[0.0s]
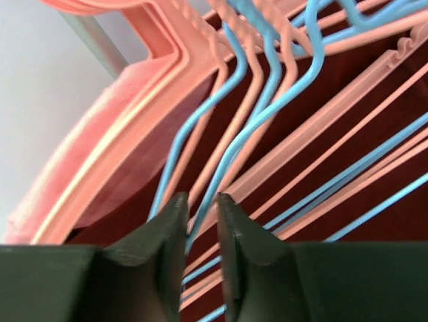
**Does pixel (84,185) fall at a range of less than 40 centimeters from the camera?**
Yep.

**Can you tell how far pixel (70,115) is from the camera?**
28.3 centimeters.

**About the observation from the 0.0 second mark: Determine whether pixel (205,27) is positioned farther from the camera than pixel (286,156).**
Nope.

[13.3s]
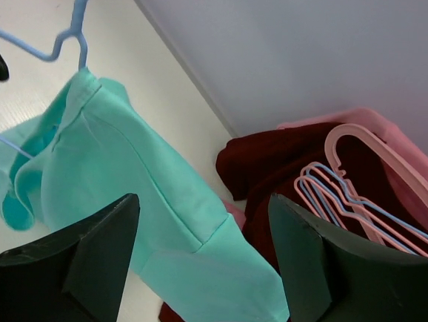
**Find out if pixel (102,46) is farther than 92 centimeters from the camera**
Nope.

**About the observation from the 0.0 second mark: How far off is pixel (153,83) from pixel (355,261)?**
16.1 centimeters.

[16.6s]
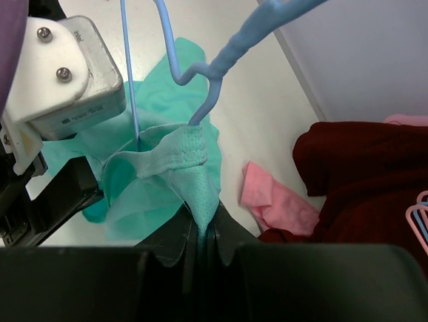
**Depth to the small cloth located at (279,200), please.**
51.0 centimeters.

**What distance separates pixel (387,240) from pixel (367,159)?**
11.7 centimeters.

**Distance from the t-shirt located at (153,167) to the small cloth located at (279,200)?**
40.2 centimeters.

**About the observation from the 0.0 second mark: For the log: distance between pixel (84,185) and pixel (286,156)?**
14.5 centimeters.

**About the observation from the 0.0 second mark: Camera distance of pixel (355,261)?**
3.2 centimeters.

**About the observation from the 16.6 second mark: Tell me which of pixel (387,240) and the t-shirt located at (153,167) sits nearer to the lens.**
The t-shirt located at (153,167).

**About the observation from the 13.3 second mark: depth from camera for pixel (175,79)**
70.1 centimeters.

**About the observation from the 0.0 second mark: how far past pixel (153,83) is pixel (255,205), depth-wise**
6.2 centimeters.

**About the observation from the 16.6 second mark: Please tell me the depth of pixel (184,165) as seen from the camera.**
11.9 centimeters.

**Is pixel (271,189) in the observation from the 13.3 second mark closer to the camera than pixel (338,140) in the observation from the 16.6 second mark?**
Nope.

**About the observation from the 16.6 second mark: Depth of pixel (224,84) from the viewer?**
53.4 centimeters.

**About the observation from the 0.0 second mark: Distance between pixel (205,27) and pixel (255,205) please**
13.9 centimeters.

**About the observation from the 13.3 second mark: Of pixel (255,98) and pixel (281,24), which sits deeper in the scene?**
Pixel (255,98).

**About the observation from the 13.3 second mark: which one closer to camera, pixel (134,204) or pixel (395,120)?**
Pixel (134,204).

